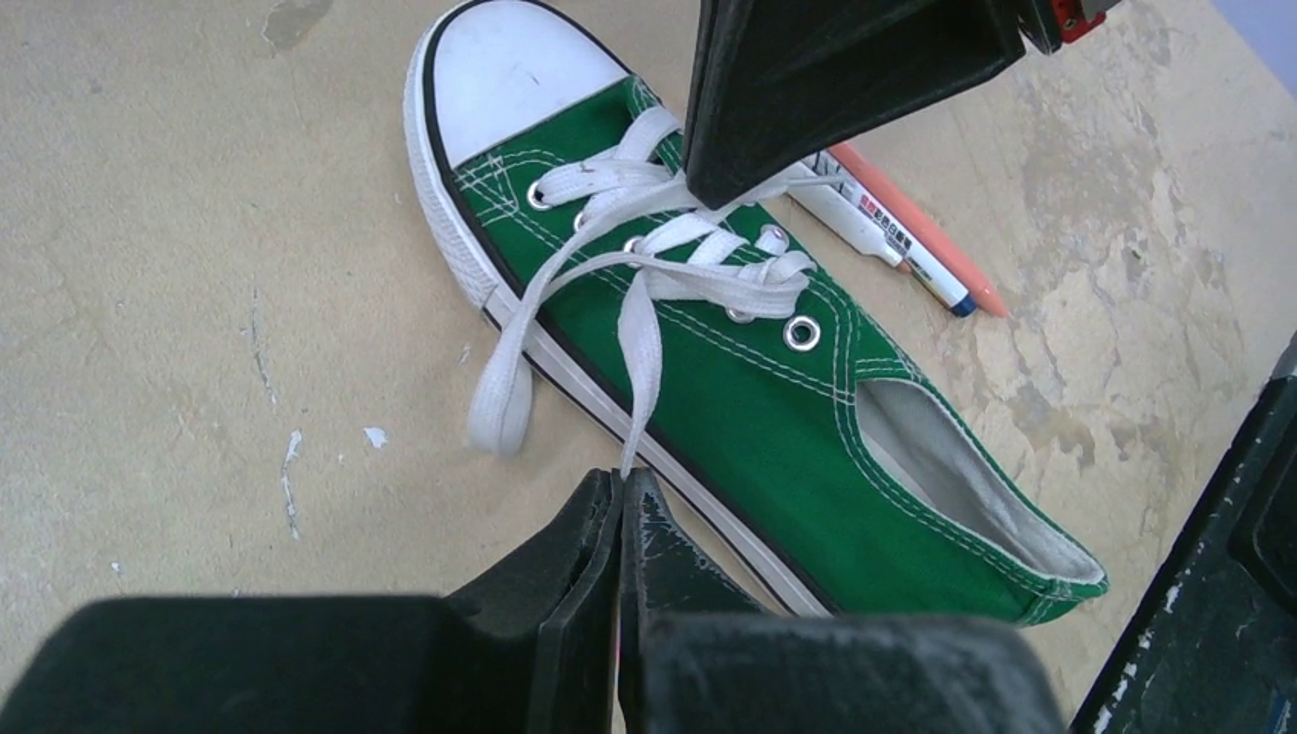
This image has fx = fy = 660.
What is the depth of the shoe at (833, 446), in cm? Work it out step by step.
True span ≈ 22.5 cm
Edge pixels: (410, 155), (1069, 608)
Apparent span = sqrt((1069 - 410)^2 + (608 - 155)^2) = 800 px
Distance = focal length * true span / apparent span = 660 * 22.5 / 800 = 18.6 cm
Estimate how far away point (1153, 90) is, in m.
0.40
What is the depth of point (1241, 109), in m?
0.43
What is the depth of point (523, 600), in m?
0.07
